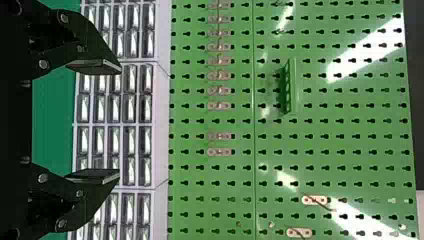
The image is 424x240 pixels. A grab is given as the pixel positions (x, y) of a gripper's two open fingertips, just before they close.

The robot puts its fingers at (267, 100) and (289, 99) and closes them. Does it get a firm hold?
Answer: No

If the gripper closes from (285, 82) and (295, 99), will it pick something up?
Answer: No

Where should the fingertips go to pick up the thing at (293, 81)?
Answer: [[280, 89], [299, 85]]

